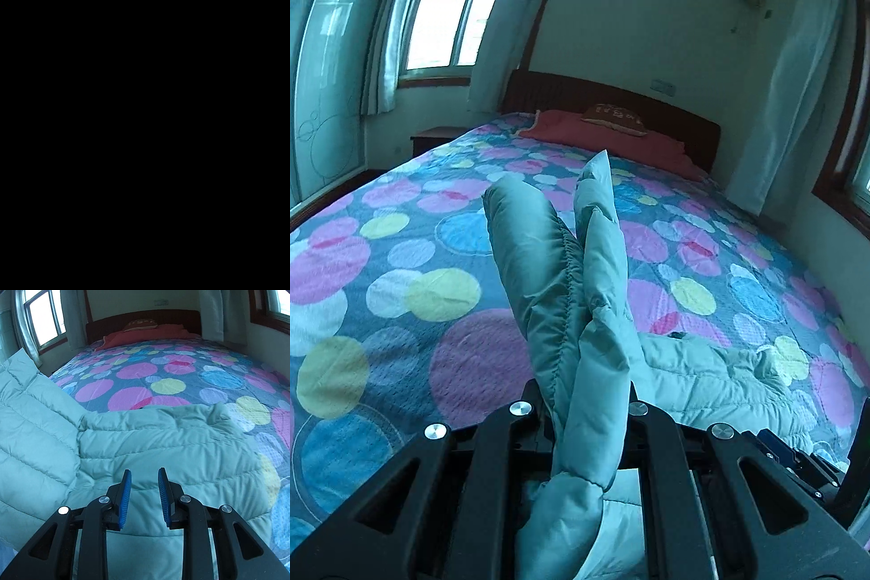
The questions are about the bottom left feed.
> Which one is more distant from the lens: point (74, 386) or point (172, 436)?
point (74, 386)
> Which one is more distant from the lens: point (45, 528) or point (112, 340)?
point (112, 340)
> Which one is more distant from the lens: point (137, 418) or point (80, 479)?
point (137, 418)
> how far away is point (130, 381) from the camera in this shot
(in millimetres)
414
> Give the 3D distance separating point (80, 479) and point (112, 340). (in millimetres)
1478
